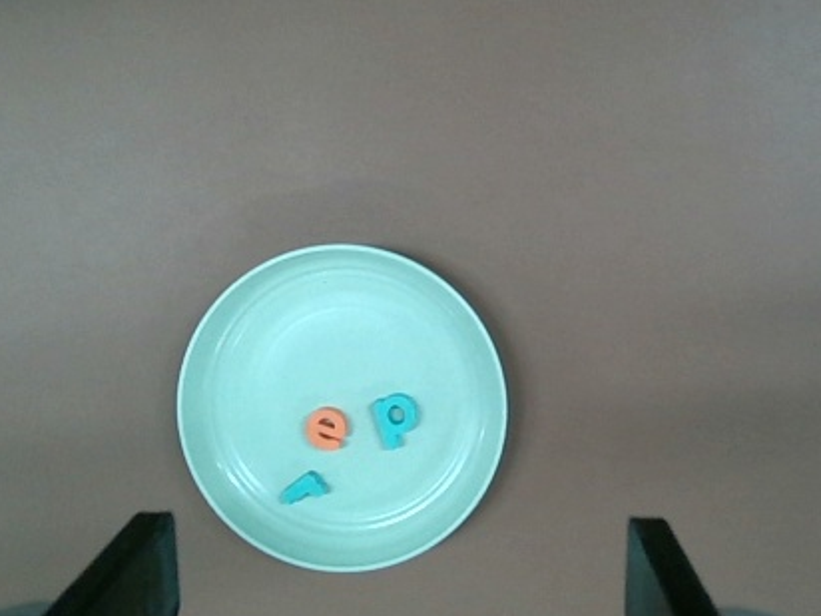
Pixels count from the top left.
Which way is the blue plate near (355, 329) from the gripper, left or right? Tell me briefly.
To line up with the blue plate near (355, 329), the gripper must shift left.
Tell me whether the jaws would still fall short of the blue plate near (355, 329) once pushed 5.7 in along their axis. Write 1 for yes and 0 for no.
1
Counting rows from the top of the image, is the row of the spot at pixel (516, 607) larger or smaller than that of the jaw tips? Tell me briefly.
The row number is larger for the spot at pixel (516, 607).
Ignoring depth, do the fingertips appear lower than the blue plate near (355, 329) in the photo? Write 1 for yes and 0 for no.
1.
